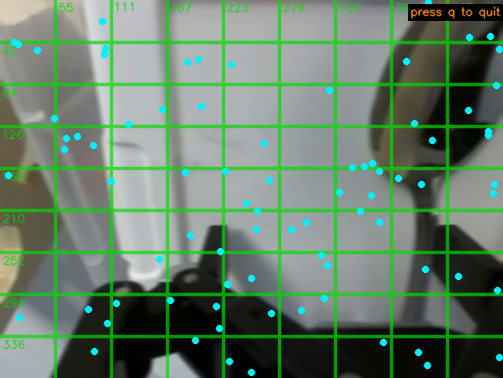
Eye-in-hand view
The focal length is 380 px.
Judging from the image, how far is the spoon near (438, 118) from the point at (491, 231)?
6.7 centimetres

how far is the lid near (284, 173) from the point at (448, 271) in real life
7.3 centimetres

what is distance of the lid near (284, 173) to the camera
15.1 centimetres

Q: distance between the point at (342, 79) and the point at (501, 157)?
7.3 centimetres

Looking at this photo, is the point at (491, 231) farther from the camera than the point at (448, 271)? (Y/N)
Y

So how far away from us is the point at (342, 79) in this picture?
13.1 centimetres

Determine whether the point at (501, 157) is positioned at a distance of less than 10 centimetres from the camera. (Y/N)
N

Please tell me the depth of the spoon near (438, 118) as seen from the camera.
13.4 centimetres

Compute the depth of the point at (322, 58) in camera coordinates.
12.6 centimetres

